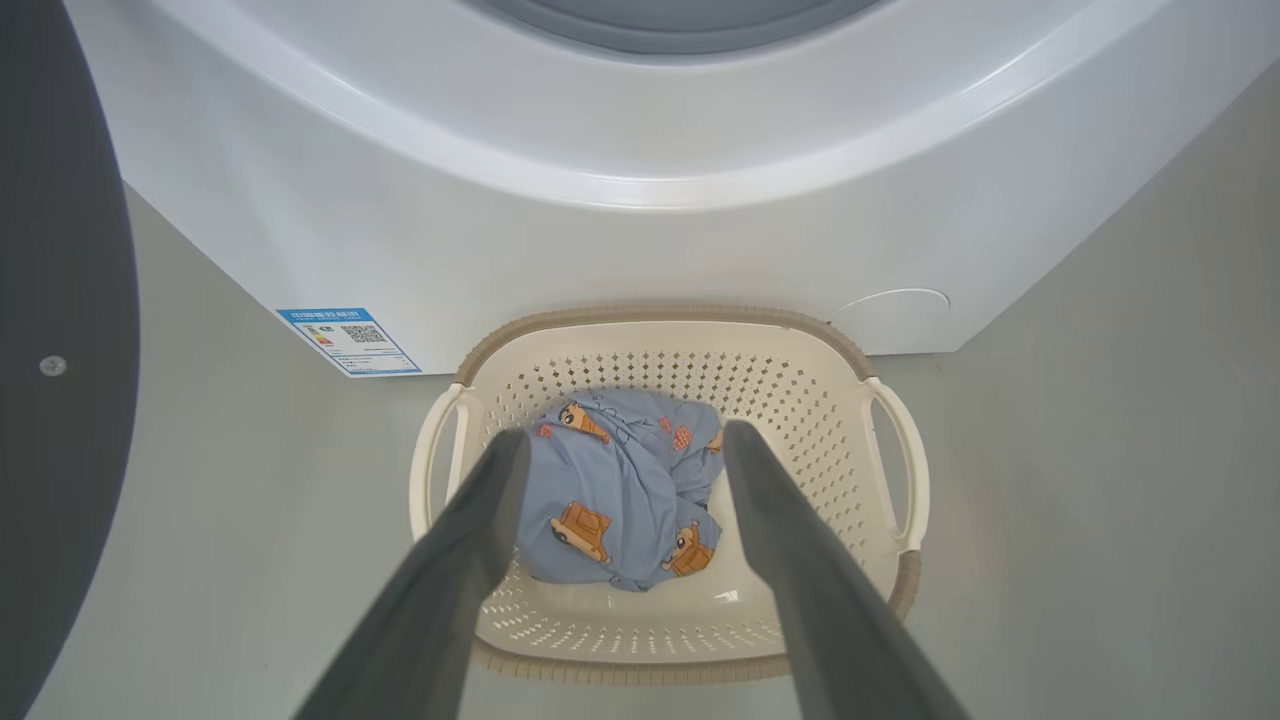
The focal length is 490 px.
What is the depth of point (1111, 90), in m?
0.22
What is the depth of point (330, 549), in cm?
42.3
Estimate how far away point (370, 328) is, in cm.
38.3
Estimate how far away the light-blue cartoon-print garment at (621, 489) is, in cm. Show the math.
Physical size ≈ 15.3 cm
Endpoints: (615, 587), (629, 388)
Size in the image = sqrt((629 - 615)^2 + (587 - 388)^2) = 199 px
Distance = focal length * physical size / size in the image = 490 * 15.3 / 199 = 37.7 cm
